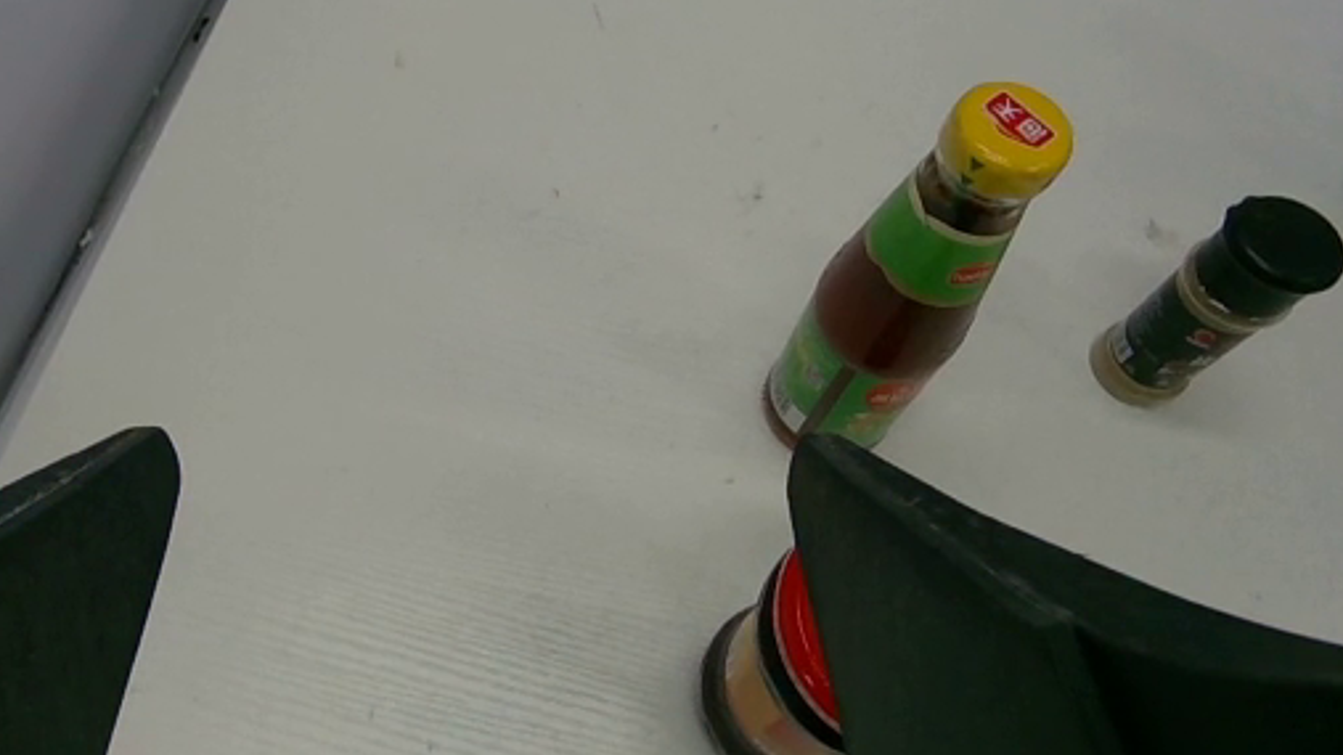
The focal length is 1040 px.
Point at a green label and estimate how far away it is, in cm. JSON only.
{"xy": [936, 263], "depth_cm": 29.9}
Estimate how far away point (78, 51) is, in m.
0.49
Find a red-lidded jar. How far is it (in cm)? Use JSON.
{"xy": [772, 705], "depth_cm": 29.1}
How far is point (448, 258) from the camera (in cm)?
46.8
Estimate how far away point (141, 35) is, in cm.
53.6
